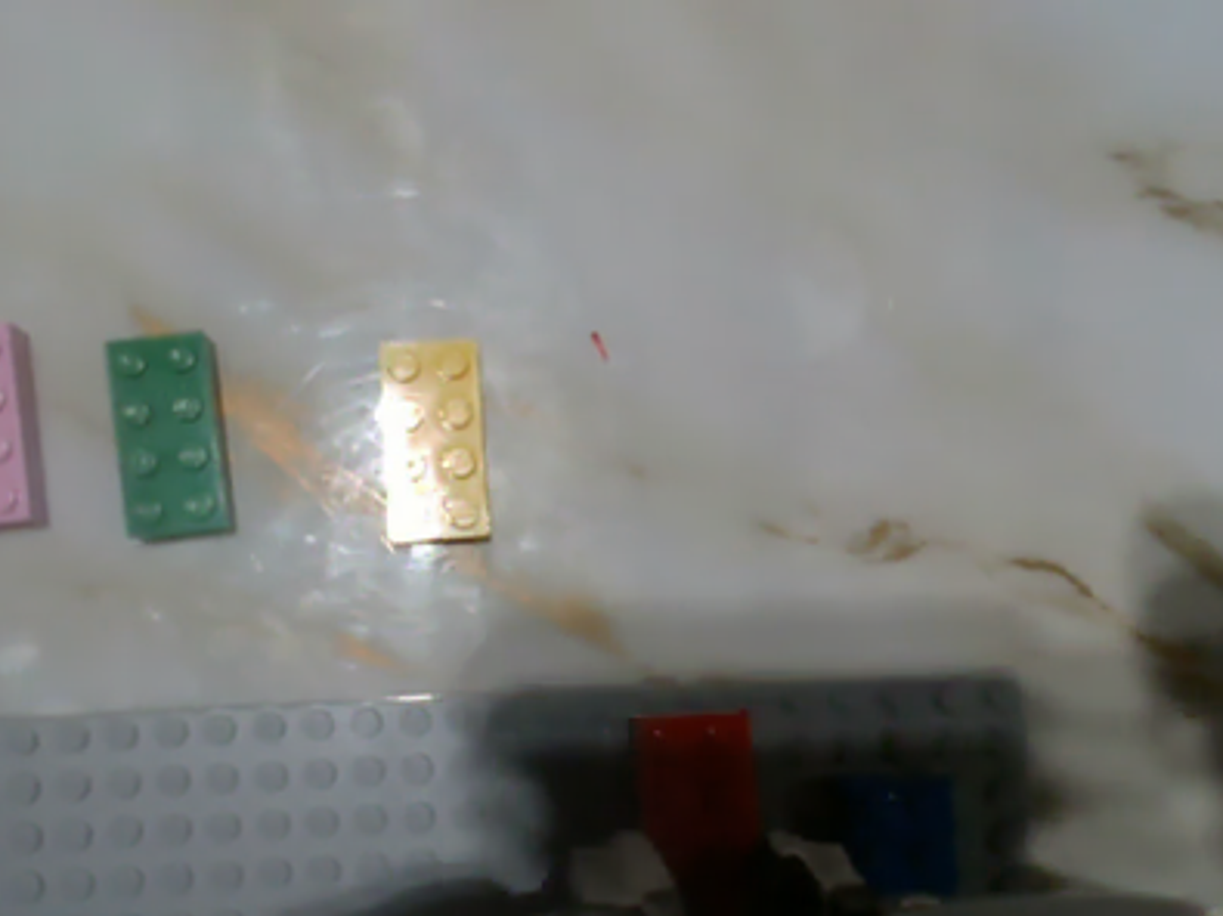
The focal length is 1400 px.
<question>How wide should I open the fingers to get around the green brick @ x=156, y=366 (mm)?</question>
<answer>Something like 16 millimetres.</answer>
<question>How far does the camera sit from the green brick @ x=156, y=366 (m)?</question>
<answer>Roughly 0.225 metres.</answer>
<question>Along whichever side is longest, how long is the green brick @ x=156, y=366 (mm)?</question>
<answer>Somewhere around 32 millimetres.</answer>
